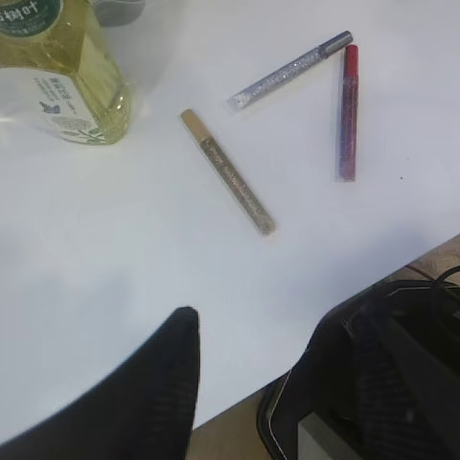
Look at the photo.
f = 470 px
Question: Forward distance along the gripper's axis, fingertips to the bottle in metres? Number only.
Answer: 0.198

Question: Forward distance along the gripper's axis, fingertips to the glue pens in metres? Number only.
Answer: 0.290

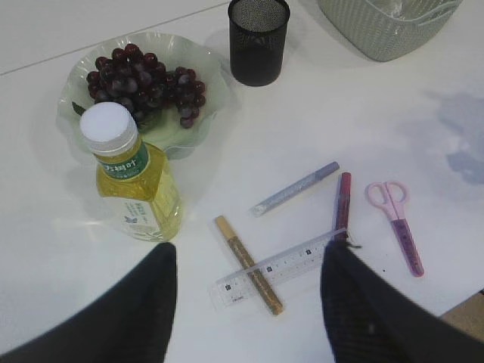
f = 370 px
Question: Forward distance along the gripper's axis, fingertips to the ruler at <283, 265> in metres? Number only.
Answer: 0.264

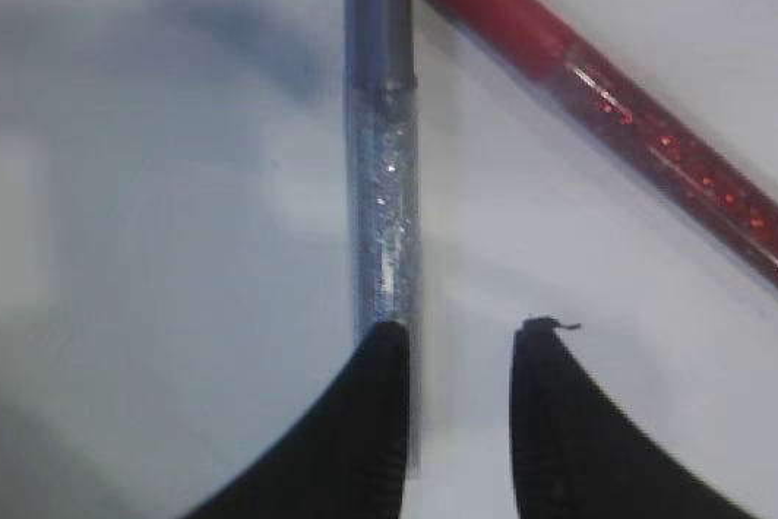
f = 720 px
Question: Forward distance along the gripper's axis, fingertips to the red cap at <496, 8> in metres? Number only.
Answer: 0.050

